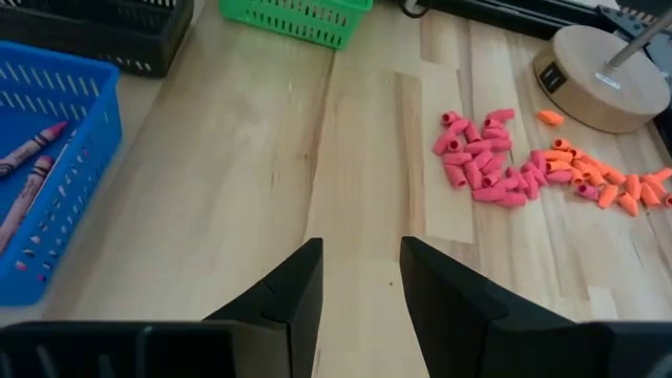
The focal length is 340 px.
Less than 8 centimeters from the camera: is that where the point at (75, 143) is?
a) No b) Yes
a

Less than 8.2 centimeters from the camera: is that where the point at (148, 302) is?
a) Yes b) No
b

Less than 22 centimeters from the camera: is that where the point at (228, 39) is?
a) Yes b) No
b

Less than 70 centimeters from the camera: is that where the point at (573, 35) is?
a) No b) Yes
b

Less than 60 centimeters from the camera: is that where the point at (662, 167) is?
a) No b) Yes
b

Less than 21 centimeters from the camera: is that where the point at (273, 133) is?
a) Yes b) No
b

